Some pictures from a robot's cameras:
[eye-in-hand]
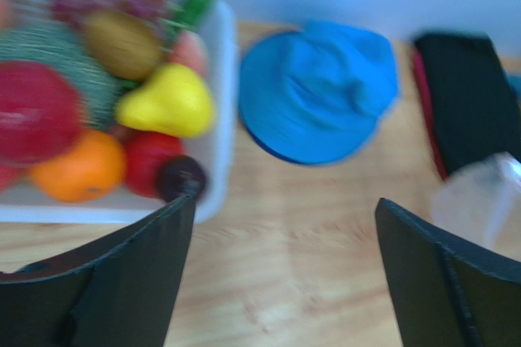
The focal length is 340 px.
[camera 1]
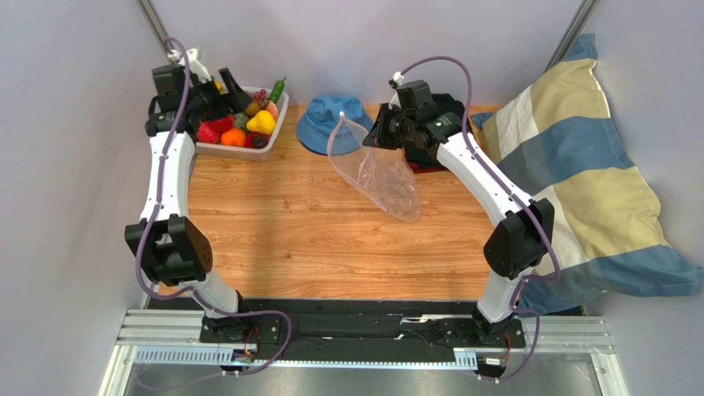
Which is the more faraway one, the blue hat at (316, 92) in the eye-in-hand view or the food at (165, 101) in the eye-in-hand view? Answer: blue hat
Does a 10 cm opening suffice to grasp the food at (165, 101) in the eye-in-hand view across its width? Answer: Yep.
